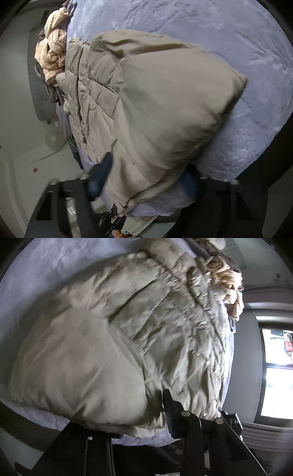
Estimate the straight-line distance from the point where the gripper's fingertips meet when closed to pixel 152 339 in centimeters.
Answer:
6.8

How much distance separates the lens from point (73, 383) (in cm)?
7.0

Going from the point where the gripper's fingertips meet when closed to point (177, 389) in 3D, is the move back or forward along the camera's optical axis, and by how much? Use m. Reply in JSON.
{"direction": "forward", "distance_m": 0.030}

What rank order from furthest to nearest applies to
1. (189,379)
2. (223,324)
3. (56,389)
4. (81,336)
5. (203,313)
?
(223,324) → (203,313) → (189,379) → (81,336) → (56,389)

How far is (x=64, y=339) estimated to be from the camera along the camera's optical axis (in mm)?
72

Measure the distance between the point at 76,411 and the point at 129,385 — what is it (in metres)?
0.06

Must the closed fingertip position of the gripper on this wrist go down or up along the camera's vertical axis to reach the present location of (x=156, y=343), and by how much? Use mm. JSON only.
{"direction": "up", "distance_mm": 60}

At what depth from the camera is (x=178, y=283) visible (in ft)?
0.68

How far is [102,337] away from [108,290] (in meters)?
0.06

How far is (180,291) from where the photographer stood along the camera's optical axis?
0.21 meters

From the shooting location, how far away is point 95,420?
0.238 feet

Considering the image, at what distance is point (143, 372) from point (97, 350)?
0.195ft

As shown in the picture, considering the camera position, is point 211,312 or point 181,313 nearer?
point 181,313

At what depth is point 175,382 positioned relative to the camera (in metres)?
0.16

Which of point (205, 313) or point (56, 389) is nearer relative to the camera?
point (56, 389)

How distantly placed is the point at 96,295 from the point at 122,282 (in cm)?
4.4

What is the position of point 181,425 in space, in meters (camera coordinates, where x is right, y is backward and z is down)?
(0.025, -0.070, 0.046)

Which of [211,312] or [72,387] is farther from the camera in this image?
[211,312]

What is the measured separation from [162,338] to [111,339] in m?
0.08

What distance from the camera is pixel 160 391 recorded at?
13.3 centimetres

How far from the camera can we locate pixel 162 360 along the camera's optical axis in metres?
0.15

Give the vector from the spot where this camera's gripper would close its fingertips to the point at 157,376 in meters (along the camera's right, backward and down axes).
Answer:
(0.014, -0.013, -0.017)

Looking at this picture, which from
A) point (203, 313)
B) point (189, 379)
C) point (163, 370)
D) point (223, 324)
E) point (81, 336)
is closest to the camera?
point (81, 336)

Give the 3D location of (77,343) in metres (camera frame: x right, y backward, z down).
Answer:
(-0.057, -0.078, -0.015)

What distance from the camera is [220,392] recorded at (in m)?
0.40

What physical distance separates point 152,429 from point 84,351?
103mm

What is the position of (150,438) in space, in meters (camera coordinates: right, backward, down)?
(0.008, -0.177, 0.143)
